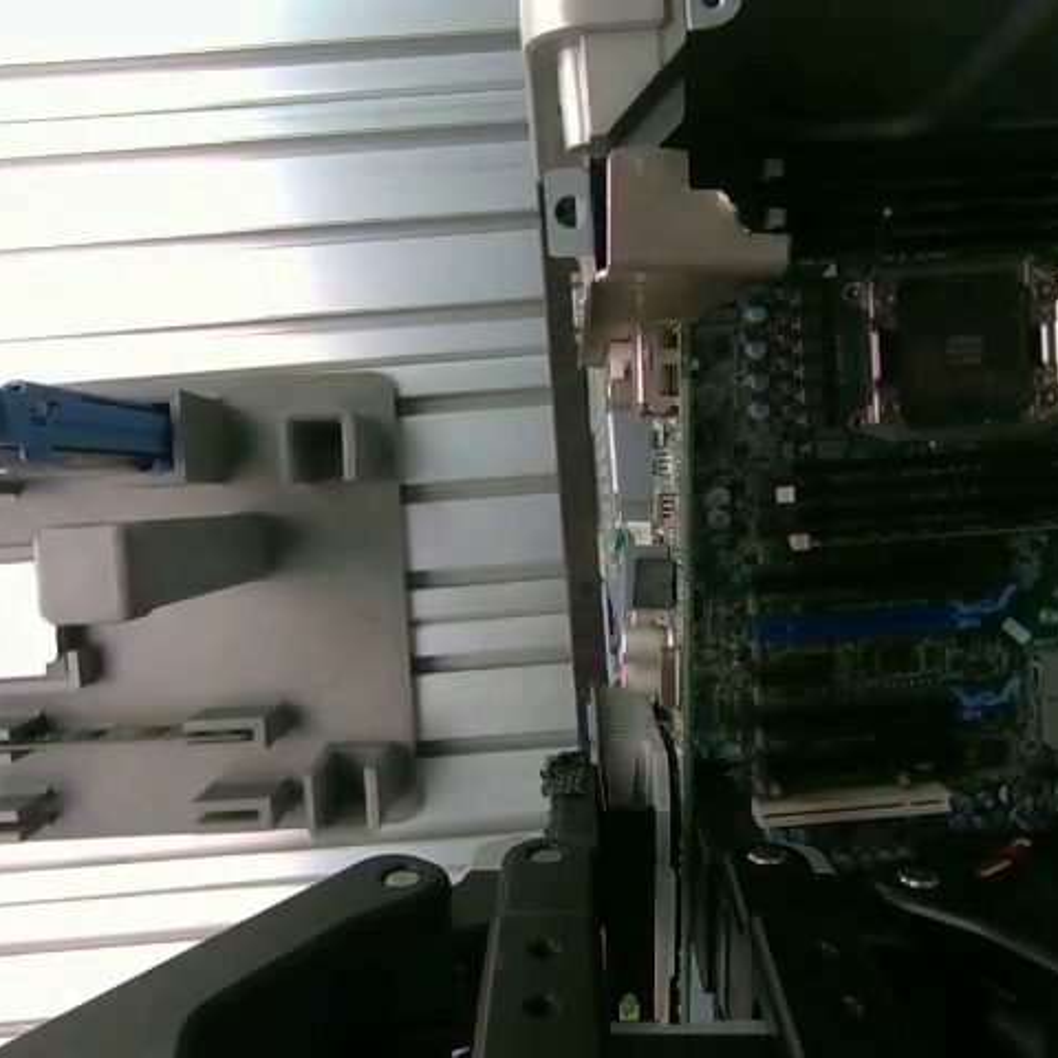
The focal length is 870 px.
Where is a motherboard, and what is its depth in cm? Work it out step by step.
Pixel: (968, 463)
Endpoints: (972, 180), (984, 830)
Size in pixels = √((984 - 972)² + (830 - 180)²) = 650 px
Physical size ≈ 28.8 cm
Distance = focal length × physical size / size in pixels = 870 × 28.8 / 650 = 38.5 cm
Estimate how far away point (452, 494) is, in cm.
39.7
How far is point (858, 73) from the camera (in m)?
0.312
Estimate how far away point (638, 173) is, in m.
0.118
